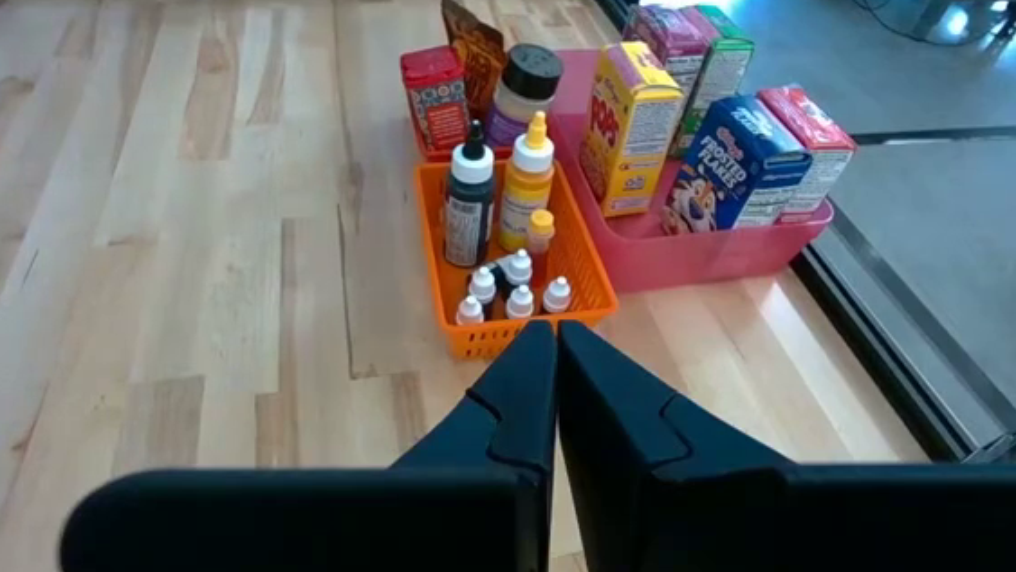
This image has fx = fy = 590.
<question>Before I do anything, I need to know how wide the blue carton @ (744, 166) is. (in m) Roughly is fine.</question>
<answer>Approximately 0.08 metres.</answer>
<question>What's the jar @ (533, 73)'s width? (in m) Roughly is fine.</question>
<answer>I'd say 0.04 metres.</answer>
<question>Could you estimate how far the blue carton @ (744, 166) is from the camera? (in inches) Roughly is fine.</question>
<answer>The blue carton @ (744, 166) sits about 16 inches away.</answer>
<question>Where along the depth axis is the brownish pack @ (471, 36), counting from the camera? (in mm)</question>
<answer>Around 486 millimetres.</answer>
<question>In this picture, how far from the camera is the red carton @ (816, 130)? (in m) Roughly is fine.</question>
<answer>0.40 metres or so.</answer>
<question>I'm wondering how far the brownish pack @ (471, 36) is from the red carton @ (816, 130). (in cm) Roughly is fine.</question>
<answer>27 centimetres or so.</answer>
